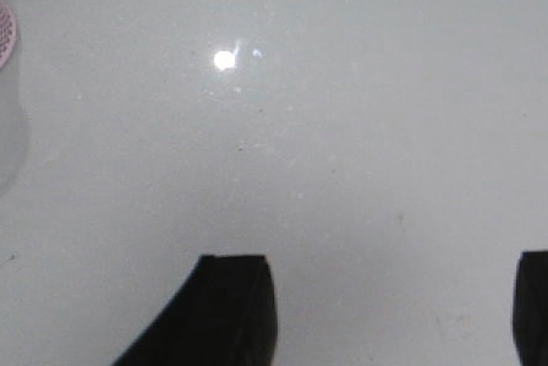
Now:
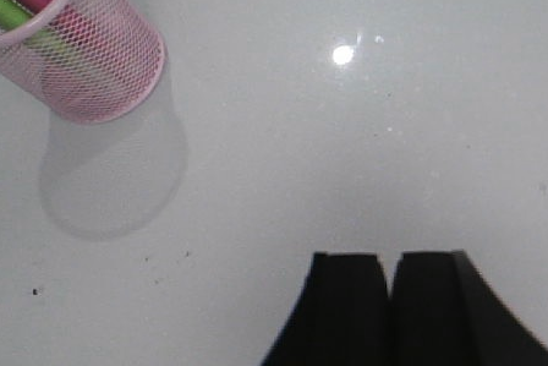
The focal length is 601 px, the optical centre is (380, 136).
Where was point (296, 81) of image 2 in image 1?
[163, 84]
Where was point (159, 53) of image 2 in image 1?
[10, 34]
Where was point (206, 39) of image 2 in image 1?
[67, 27]
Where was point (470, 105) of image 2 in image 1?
[339, 130]
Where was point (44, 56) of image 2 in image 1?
out of view
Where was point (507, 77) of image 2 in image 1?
[377, 107]
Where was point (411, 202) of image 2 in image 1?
[269, 221]
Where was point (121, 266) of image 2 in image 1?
out of view
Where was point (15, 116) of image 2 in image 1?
out of view
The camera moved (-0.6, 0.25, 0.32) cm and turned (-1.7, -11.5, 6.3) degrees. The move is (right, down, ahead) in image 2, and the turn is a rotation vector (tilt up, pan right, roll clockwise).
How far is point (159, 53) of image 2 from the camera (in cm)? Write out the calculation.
In image 1: (10, 34)
Lens distortion: small
Without the rotation = (10, 34) rotated by (1.7, 11.5, -6.3) degrees = (150, 57)
Shift in x = 150 − 159 = -9 px, too small to triangulate
Estimated depth ≈ 38.8 cm
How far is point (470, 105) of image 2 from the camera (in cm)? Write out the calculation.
In image 1: (339, 130)
Lens distortion: small
Without the rotation = (339, 130) rotated by (1.7, 11.5, -6.3) degrees = (459, 110)
Shift in x = 459 − 470 = -11 px
Pixels from centre = 459 − 380 = 79 px
Depth = (focal length × move right − pixels from centre × move ahead) ÷ shift = (601 × (-0.6) − 79 × 0.32) ÷ (-11) = (-360.6 − 25.28) ÷ (-11) = -385.88 ÷ (-11) = 35.1 cm
